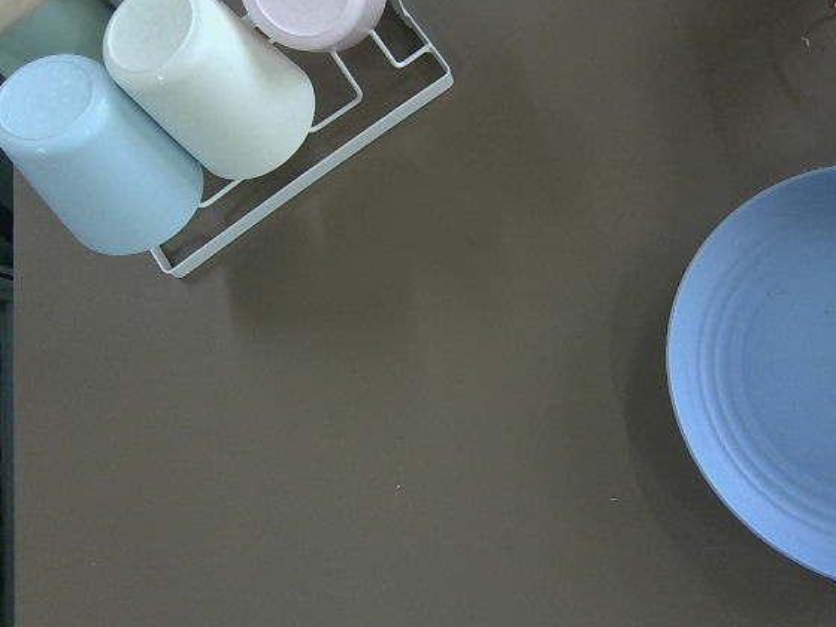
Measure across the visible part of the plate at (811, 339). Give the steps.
Physical size ≈ 21.3 cm
Edges: (811, 172), (811, 568)
Apparent size = 568 - 172 = 396 px
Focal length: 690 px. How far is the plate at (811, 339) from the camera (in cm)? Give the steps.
Depth = focal length × physical size / apparent size = 690 × 21.3 / 396 = 37.1 cm
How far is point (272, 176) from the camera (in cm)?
47.1
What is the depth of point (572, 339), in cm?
41.8
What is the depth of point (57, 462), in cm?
44.8
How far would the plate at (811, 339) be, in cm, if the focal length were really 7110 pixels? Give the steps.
Depth = focal length × physical size / apparent size = 7110 × 21.3 / 396 = 382.4 cm
